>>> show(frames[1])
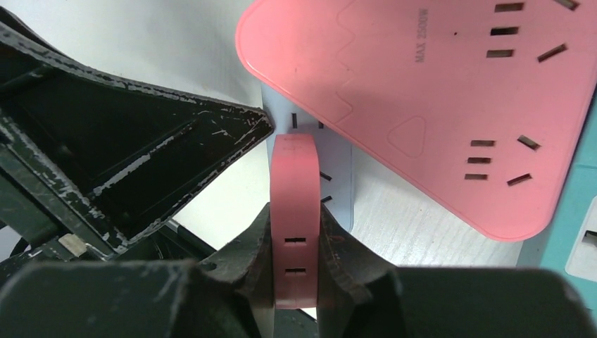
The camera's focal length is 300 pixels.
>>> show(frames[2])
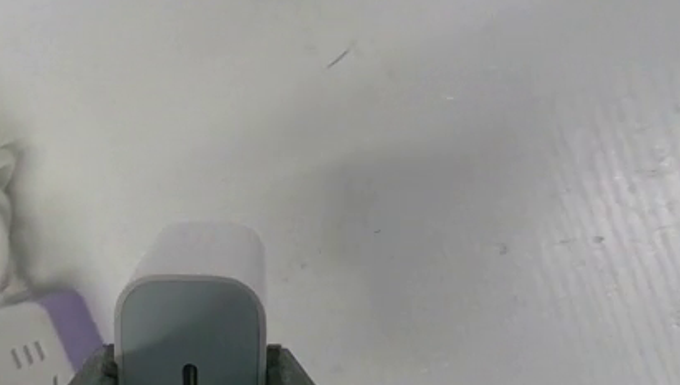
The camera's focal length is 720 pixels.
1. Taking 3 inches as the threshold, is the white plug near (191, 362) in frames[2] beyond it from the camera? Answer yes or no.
Yes.
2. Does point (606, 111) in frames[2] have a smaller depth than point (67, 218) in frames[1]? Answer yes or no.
No.
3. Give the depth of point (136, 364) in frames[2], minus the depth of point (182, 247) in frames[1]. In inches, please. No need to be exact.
-7 inches.
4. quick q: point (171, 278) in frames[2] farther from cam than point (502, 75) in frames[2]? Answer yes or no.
No.
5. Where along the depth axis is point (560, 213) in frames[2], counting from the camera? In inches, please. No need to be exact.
~10 inches.
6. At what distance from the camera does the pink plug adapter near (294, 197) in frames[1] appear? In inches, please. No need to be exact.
~4 inches.
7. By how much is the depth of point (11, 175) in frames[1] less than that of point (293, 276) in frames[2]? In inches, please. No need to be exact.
8 inches.
